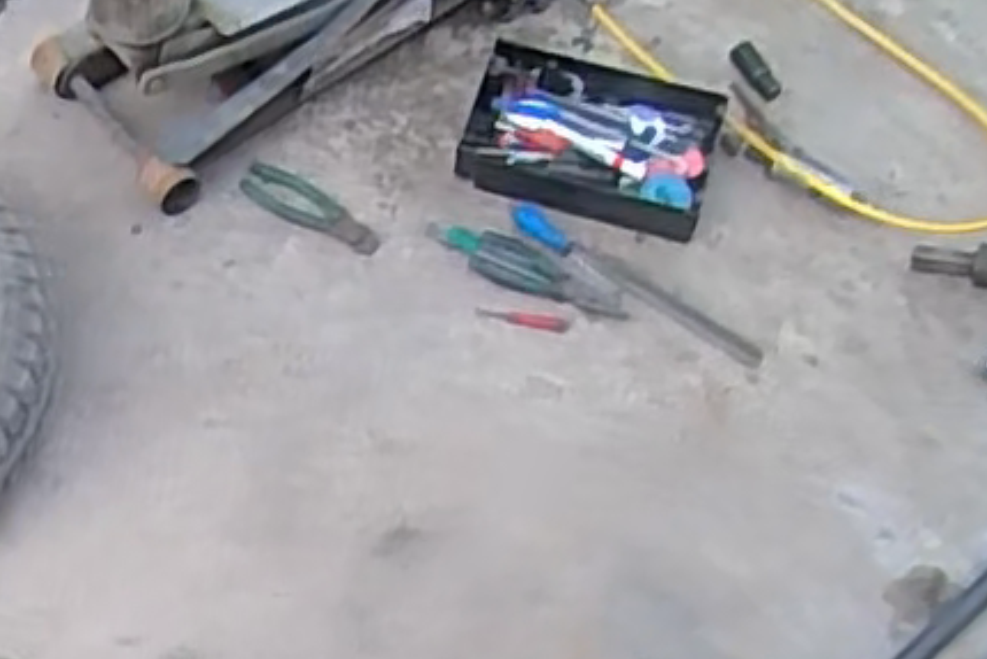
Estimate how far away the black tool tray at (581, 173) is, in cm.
164.2
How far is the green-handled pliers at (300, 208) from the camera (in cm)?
160.5
